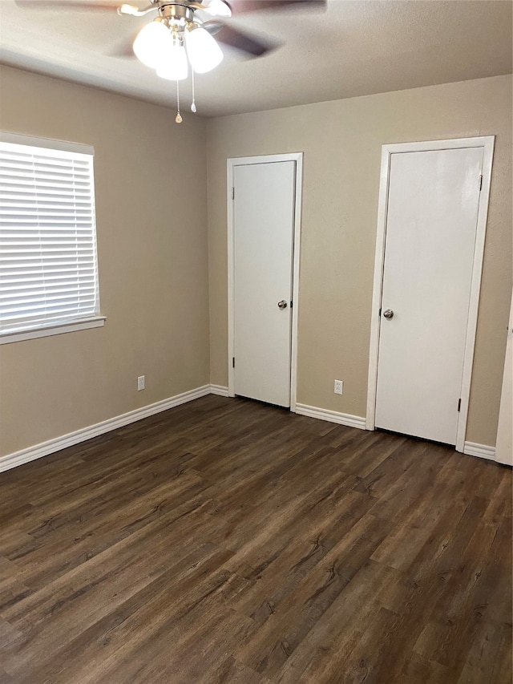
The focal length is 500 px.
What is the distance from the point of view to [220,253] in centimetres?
456

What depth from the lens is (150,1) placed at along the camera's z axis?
2053 mm

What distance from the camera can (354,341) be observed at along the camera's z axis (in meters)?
3.93

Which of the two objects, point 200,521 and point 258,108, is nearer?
point 200,521

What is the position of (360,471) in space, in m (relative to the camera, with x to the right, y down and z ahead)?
(0.69, 0.85, 3.31)

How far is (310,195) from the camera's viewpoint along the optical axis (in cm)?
395

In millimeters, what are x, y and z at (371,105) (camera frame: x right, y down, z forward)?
(815, -1676, 3551)

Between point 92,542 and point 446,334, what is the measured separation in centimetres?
259

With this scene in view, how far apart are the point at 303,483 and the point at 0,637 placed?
1779 mm

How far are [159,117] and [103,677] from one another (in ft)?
12.0

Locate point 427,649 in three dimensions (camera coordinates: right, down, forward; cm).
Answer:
(65, 117, 190)

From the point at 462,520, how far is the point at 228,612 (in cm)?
143

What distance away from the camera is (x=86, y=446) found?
3662 millimetres

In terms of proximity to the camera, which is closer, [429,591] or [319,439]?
[429,591]

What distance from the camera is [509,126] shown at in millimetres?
3102

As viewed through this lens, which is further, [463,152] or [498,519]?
[463,152]

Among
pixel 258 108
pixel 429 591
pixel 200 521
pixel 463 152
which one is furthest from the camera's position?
pixel 258 108

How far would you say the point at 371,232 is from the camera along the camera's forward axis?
3.70 metres

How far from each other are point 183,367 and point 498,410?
259cm

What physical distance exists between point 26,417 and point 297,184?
2643 mm

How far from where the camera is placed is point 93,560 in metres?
2.40

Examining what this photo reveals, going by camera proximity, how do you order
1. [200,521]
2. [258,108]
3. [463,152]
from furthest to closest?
1. [258,108]
2. [463,152]
3. [200,521]

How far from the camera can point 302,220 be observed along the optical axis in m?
4.01
